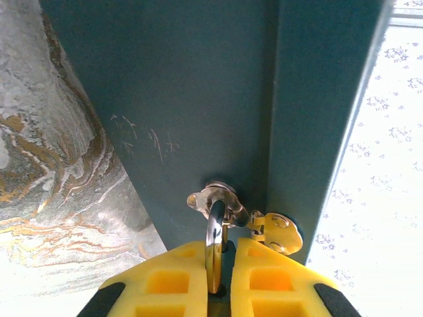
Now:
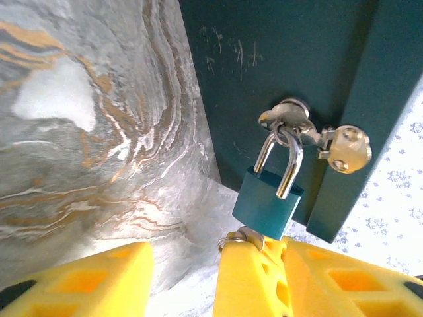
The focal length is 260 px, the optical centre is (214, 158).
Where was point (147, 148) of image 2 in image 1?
[76, 177]
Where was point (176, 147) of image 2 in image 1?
[112, 173]
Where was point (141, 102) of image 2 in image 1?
[62, 136]
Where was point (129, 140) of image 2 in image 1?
[54, 172]
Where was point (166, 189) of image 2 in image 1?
[108, 213]
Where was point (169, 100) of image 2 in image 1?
[96, 130]
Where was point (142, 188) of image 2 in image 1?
[77, 214]
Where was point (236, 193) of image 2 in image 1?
hidden
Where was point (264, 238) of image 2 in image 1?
hidden
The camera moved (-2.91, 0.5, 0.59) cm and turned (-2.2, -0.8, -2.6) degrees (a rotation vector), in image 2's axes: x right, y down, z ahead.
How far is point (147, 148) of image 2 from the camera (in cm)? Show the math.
Match in image 1: (76, 177)
Lens distortion: small
Corrected for the turn = (76, 177) rotated by (2.2, 0.8, 2.6) degrees = (80, 161)
Disparity in x = 80 − 147 = -67 px
Pixels from centre = 80 − 214 = -134 px
Depth = (focal length × move right − pixels from centre × move ahead) / disparity = (260 × (-2.91) − (-134) × 0.59) / (-67) = (-756.6 − (-79.06)) / (-67) = -677.54 / (-67) = 10.1 cm
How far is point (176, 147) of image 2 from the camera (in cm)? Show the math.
Match in image 1: (112, 173)
Lens distortion: small
Corrected for the turn = (112, 173) rotated by (2.2, 0.8, 2.6) degrees = (116, 158)
Disparity in x = 116 − 176 = -60 px
Pixels from centre = 116 − 214 = -98 px
Depth = (focal length × move right − pixels from centre × move ahead) / disparity = (260 × (-2.91) − (-98) × 0.59) / (-60) = (-756.6 − (-57.82)) / (-60) = -698.78 / (-60) = 11.6 cm
